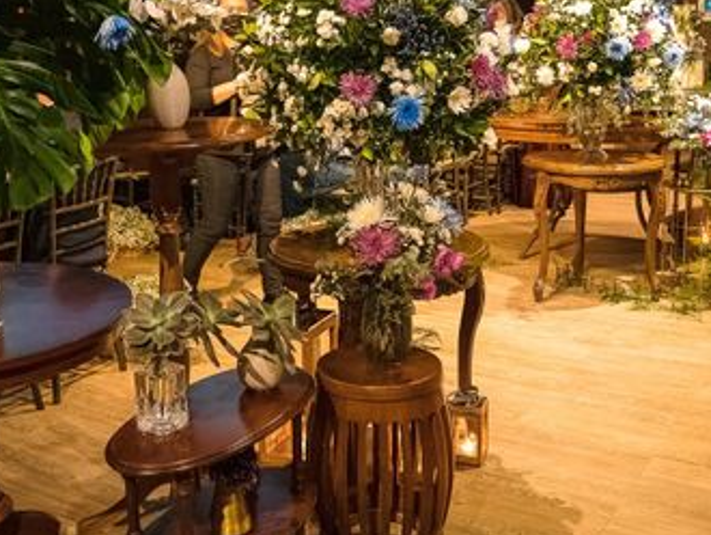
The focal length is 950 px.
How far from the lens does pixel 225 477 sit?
2047 mm

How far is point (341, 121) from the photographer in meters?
2.49

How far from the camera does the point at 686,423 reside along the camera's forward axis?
3.45m

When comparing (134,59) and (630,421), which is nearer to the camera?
(134,59)

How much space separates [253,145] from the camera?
487 cm

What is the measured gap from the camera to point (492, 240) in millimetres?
6219

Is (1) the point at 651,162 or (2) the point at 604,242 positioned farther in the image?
(2) the point at 604,242

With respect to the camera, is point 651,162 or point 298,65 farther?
point 651,162

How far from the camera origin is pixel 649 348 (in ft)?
13.7

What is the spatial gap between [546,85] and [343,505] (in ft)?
9.28

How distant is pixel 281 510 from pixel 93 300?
655 millimetres

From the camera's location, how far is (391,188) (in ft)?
8.09

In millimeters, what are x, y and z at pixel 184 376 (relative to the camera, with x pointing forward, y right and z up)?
(1972, -356, -224)

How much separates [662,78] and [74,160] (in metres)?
3.52

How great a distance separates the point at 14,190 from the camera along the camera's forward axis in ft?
5.95

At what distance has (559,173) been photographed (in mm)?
4648

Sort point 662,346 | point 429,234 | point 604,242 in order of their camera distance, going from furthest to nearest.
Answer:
point 604,242 > point 662,346 > point 429,234

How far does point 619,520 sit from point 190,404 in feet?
4.61

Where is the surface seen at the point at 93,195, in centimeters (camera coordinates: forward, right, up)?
(399, -112, 31)

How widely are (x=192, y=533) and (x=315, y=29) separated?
130cm

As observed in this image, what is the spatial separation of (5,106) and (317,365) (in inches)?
43.3

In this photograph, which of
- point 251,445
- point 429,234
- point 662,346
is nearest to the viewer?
point 251,445

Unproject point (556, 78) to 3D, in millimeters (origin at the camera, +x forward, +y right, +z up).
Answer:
(4592, 976, 917)
